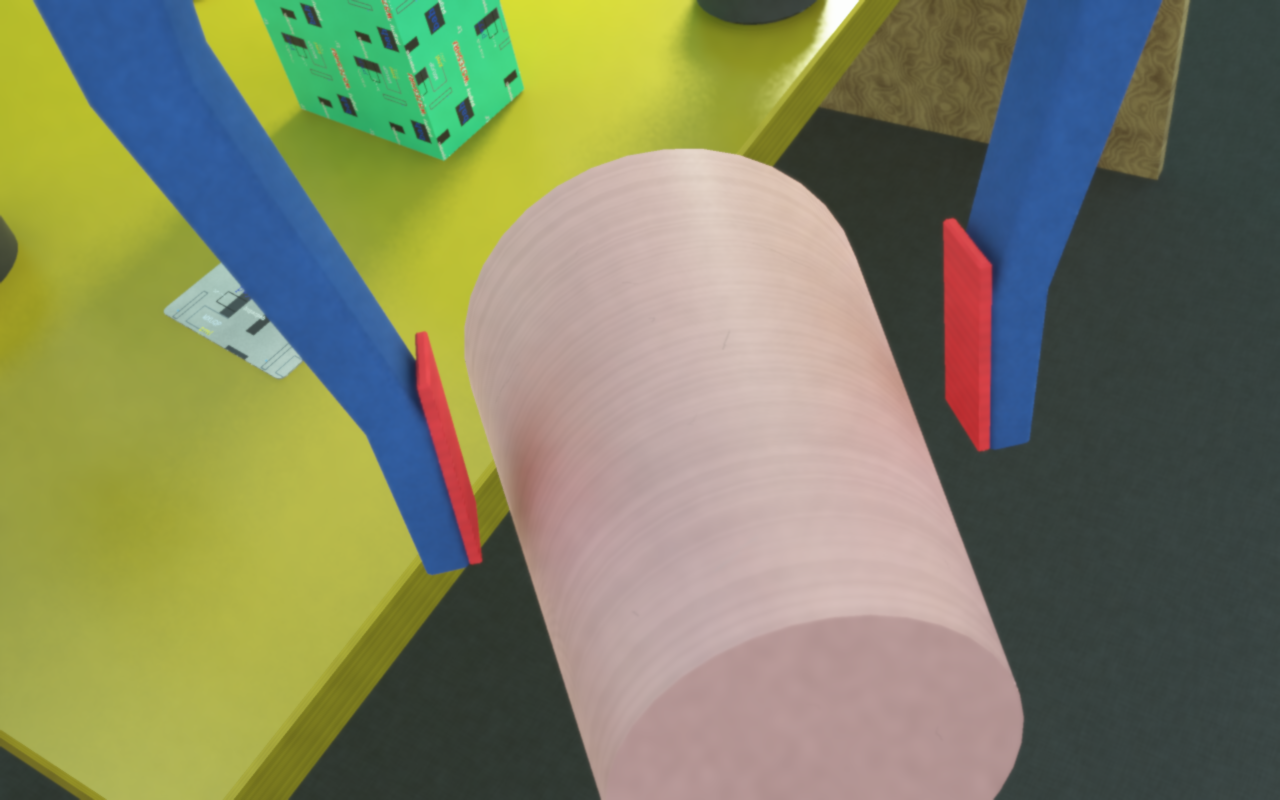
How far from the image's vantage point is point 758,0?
26.19 inches

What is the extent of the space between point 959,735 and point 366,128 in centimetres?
57.3

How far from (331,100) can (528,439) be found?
528 mm

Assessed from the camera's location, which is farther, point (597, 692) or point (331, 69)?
point (331, 69)

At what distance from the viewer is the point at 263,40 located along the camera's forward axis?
75.3 centimetres

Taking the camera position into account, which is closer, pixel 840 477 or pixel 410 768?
pixel 840 477

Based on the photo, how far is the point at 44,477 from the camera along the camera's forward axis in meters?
0.55

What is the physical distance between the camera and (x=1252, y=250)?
1425 mm

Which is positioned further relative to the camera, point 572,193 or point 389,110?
point 389,110

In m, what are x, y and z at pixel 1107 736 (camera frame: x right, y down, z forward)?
(0.388, 0.279, 1.095)

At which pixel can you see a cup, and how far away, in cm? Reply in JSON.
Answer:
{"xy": [731, 497], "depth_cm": 15.6}

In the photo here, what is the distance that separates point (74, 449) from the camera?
0.56 metres

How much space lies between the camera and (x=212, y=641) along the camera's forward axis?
479 millimetres

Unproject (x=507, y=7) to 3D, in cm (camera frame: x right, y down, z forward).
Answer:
(-7.4, -21.8, 73.2)

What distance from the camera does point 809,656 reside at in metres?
0.14

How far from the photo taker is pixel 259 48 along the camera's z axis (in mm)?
748

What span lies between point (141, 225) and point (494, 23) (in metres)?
0.20

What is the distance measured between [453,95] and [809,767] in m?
0.53
